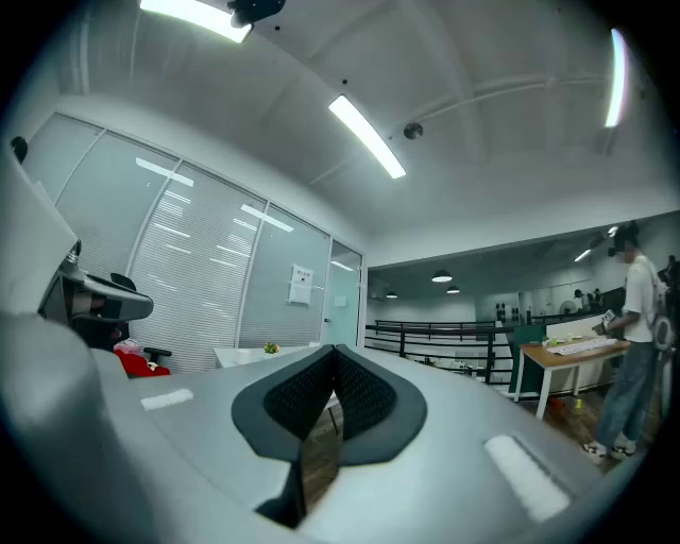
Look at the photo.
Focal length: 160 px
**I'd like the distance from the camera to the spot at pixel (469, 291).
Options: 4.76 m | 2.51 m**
4.76 m

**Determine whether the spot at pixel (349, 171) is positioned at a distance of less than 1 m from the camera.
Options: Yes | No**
No

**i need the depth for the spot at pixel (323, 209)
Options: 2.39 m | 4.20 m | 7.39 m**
2.39 m

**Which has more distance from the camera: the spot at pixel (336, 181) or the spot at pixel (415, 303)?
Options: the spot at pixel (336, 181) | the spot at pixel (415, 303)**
the spot at pixel (415, 303)

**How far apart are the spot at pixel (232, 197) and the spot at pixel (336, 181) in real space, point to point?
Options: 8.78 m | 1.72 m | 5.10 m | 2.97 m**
1.72 m

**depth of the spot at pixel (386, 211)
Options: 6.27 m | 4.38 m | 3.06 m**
3.06 m

